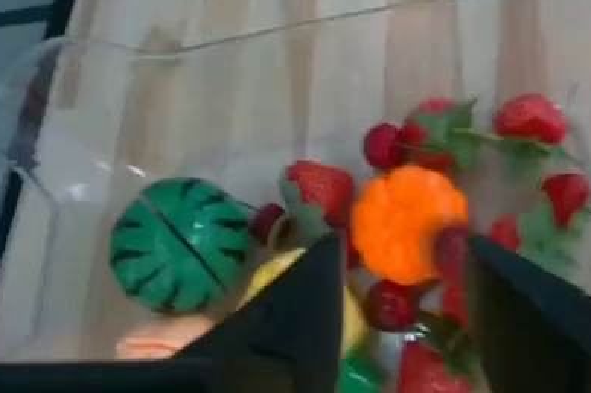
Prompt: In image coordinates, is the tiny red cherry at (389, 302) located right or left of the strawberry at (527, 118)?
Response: left

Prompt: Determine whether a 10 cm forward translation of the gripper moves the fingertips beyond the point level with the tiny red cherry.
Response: yes

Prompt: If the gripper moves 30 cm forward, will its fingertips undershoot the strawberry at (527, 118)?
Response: no

